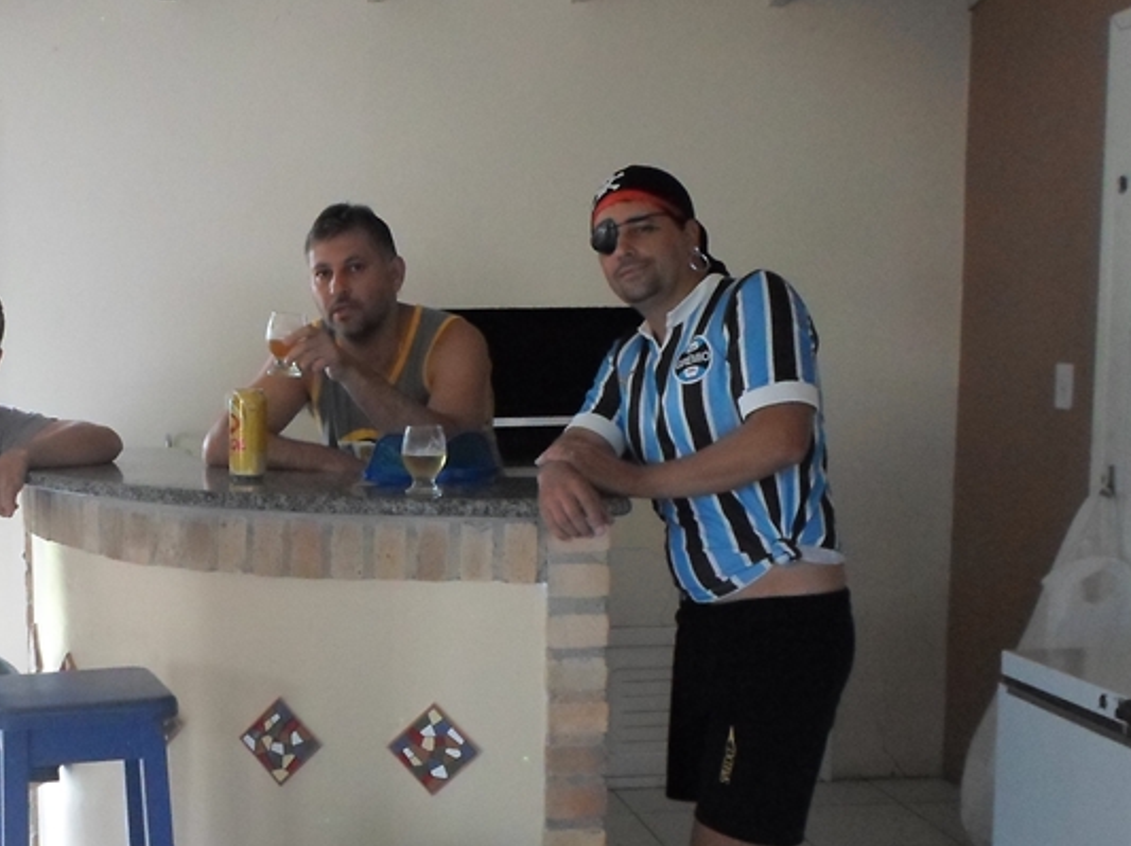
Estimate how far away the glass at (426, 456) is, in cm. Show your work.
Opposite edges: (423, 424), (423, 495)
Actual size ≈ 12.0 cm
Size in the image = 495 − 424 = 71 px
Focal length ≈ 1570 px
Depth = focal length × actual size / size in the image = 1570 × 12.0 / 71 = 265.4 cm
